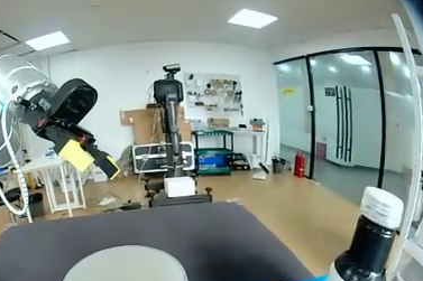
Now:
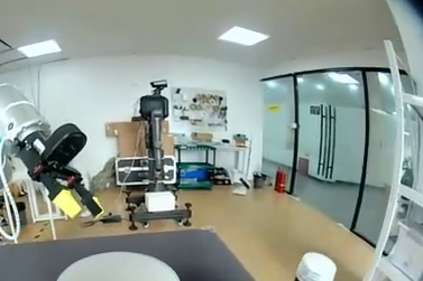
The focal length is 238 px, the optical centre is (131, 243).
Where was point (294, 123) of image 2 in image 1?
[310, 106]
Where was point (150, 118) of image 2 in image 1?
[165, 102]
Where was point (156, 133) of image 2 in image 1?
[172, 117]
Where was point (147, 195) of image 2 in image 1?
[166, 180]
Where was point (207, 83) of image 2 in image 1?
[219, 68]
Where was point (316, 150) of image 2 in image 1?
[334, 133]
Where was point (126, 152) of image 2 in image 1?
[142, 140]
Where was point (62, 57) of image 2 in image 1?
[70, 49]
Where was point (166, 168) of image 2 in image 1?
[184, 154]
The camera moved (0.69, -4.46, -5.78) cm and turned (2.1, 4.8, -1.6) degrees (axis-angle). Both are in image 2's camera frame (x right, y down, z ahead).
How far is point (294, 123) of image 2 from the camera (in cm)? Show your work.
Match in image 1: (310, 106)
Lens distortion: too large to triangulate
Depth: about 302.5 cm
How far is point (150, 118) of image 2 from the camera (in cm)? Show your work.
Match in image 1: (165, 102)
Lens distortion: too large to triangulate
Depth: about 216.4 cm
